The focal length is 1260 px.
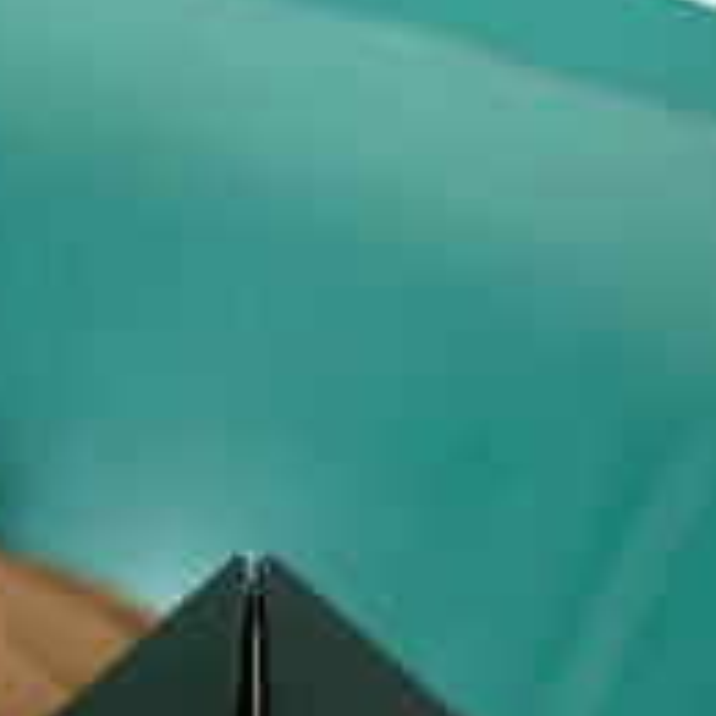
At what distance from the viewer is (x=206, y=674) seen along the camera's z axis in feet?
0.41

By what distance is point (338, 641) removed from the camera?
5.42 inches

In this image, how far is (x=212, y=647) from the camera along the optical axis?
13.4 cm

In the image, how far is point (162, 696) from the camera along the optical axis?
0.12 metres

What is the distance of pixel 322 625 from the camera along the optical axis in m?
0.14

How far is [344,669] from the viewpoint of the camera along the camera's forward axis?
129 mm

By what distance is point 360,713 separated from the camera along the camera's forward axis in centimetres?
11.8

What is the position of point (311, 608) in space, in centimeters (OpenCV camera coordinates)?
(-0.5, 2.9, 14.5)

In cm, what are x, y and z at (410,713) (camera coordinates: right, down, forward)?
(0.5, 3.4, 12.0)

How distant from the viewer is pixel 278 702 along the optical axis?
0.419 feet

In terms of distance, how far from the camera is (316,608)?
0.14 meters
